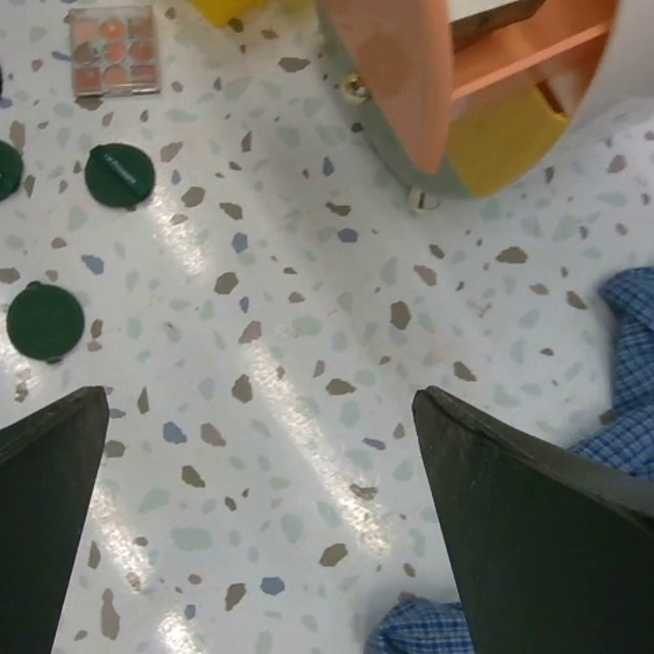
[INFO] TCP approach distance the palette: 353 mm
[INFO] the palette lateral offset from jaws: 114 mm to the left
